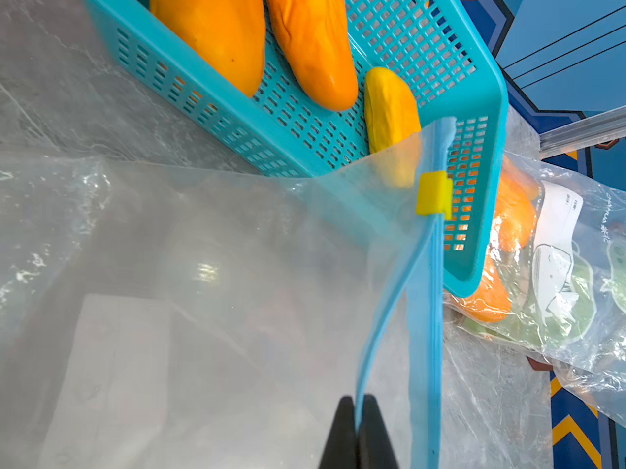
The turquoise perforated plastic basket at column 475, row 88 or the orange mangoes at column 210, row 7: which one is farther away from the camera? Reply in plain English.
Comparing the turquoise perforated plastic basket at column 475, row 88 with the orange mangoes at column 210, row 7, the object at greater depth is the turquoise perforated plastic basket.
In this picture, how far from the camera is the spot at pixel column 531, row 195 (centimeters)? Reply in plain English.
Measured from the camera, the spot at pixel column 531, row 195 is 36.8 centimetres away.
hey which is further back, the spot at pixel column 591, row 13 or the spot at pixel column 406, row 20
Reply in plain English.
Given the spot at pixel column 591, row 13 and the spot at pixel column 406, row 20, the farther one from the lens is the spot at pixel column 591, row 13.
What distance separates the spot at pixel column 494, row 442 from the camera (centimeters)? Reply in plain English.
The spot at pixel column 494, row 442 appears at a camera distance of 44.1 centimetres.
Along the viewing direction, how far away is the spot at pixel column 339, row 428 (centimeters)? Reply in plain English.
The spot at pixel column 339, row 428 sits 8.1 centimetres from the camera.
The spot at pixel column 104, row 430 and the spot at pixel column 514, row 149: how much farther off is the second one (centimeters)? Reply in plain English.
The distance from the camera to the spot at pixel column 514, row 149 minus the distance to the spot at pixel column 104, row 430 comes out to 37.6 centimetres.
